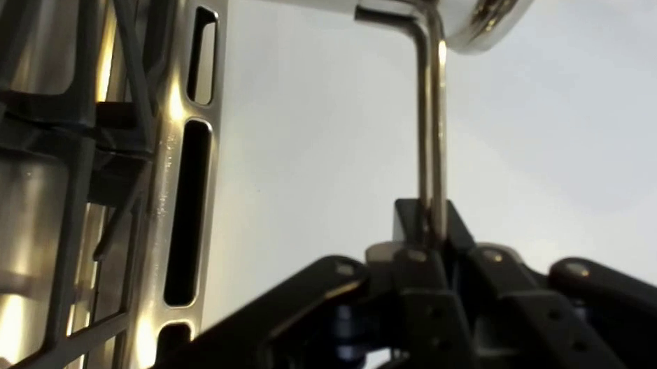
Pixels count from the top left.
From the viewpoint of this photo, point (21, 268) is 12.5 inches away.
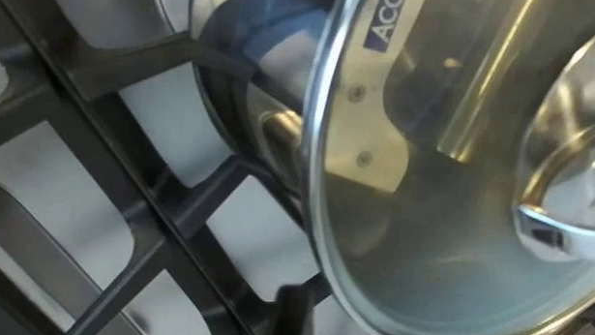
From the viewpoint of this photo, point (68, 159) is 13.0 inches away.
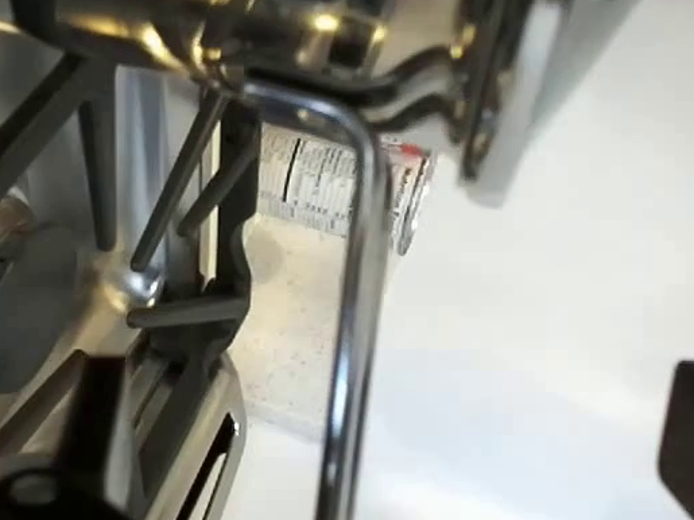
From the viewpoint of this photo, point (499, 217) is 29.1 inches away.
